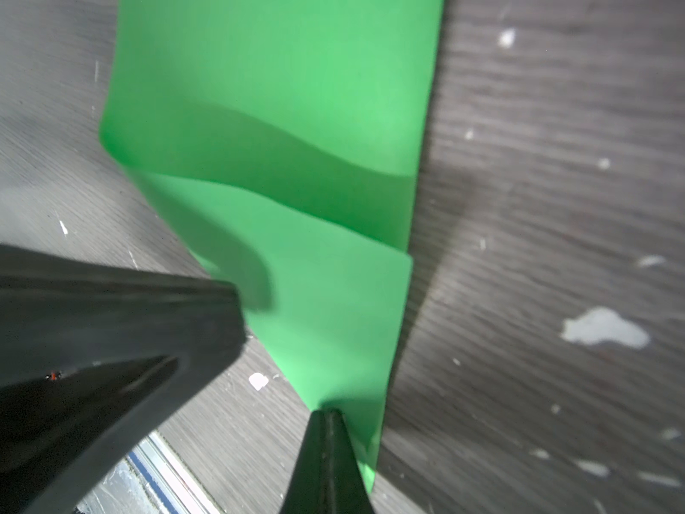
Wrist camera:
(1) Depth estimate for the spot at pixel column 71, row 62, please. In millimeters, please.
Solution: 125 mm, roughly.
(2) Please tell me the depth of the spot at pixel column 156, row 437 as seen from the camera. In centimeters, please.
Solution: Roughly 19.4 cm from the viewpoint.
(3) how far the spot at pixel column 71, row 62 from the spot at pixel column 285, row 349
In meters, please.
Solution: Estimated: 0.155 m.
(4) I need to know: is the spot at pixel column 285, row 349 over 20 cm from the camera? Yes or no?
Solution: no
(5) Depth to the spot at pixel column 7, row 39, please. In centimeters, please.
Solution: Close to 15.6 cm.
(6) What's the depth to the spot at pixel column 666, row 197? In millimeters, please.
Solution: I'd say 44 mm.
